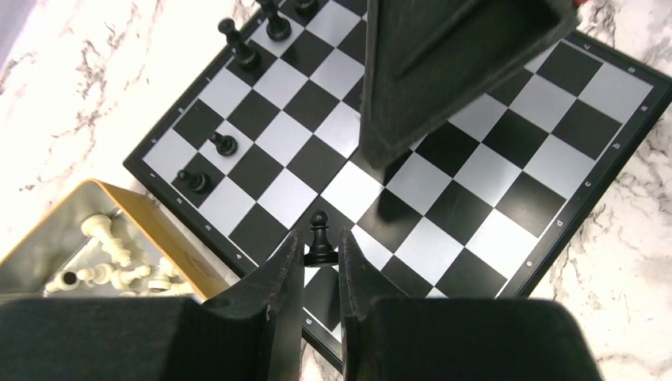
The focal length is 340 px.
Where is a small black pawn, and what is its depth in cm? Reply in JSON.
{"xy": [320, 257], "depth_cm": 13.7}
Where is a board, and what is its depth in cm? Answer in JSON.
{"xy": [463, 217], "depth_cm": 22.0}
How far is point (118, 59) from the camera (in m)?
0.310
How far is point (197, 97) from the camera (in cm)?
26.9
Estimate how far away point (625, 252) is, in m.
0.218
